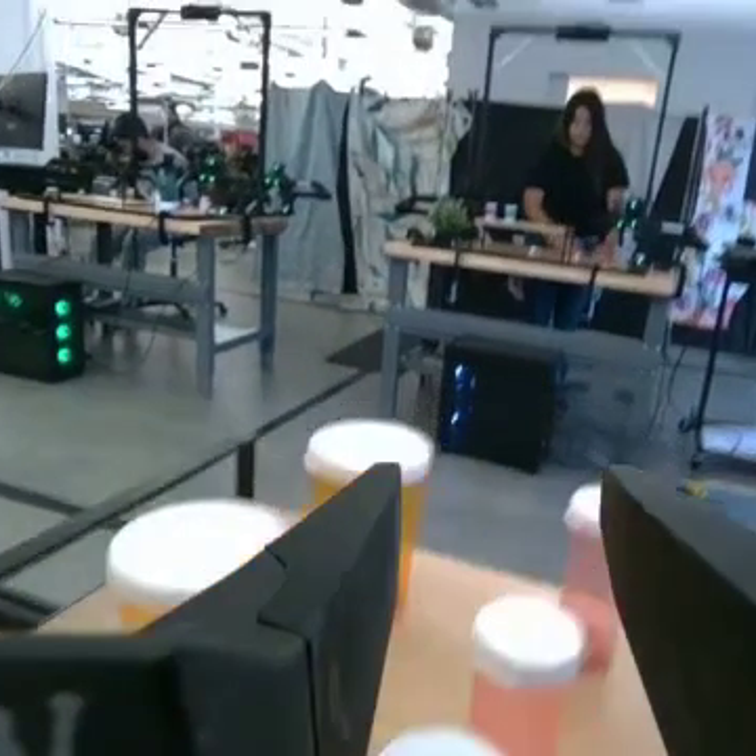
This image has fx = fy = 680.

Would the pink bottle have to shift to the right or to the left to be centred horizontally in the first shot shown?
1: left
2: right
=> 1
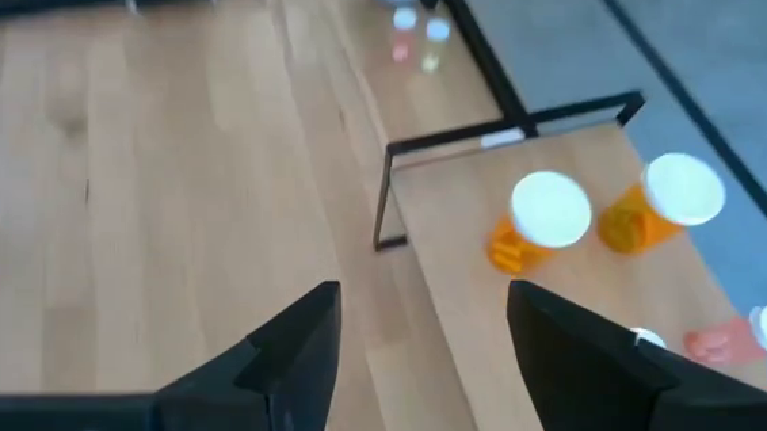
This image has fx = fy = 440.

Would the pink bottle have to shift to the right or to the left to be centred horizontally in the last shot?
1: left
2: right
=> 1
